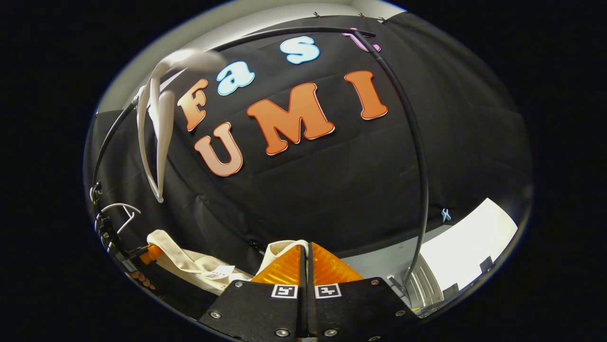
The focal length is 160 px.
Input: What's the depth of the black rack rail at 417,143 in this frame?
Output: Close to 21.2 centimetres.
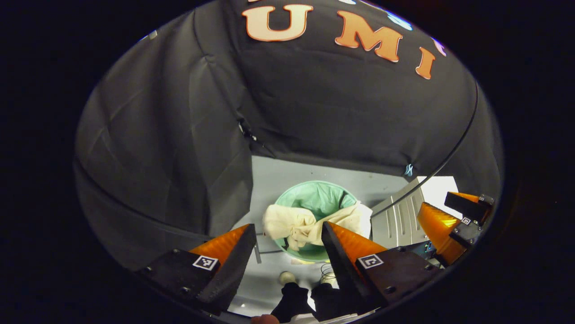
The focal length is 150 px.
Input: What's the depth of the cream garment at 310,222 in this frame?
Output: Close to 59.6 centimetres.
